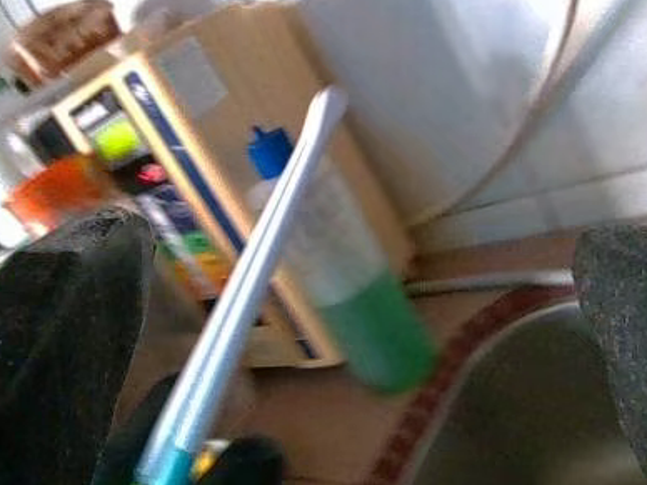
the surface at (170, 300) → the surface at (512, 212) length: 296 mm.
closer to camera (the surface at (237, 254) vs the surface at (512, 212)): The surface at (237, 254).
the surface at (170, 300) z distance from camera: 540 mm.
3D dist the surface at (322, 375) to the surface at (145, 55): 282 mm.
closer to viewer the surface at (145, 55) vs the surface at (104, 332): The surface at (104, 332).
